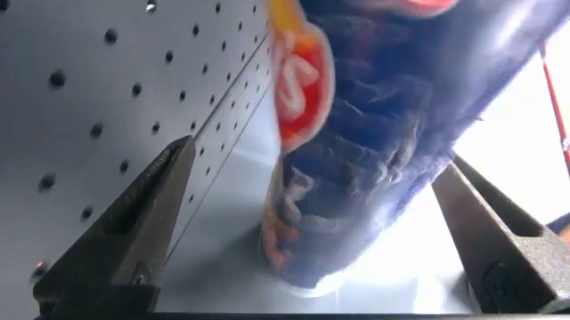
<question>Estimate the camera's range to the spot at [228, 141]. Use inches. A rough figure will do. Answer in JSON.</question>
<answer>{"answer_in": 9}</answer>
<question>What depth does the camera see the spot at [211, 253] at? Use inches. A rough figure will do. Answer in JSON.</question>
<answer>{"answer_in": 8}</answer>
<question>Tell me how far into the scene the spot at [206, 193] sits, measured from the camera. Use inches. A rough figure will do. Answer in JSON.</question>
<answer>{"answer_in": 9}</answer>
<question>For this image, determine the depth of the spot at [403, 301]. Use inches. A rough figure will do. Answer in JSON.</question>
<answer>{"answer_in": 7}</answer>
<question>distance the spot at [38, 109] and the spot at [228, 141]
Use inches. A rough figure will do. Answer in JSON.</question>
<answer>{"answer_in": 6}</answer>
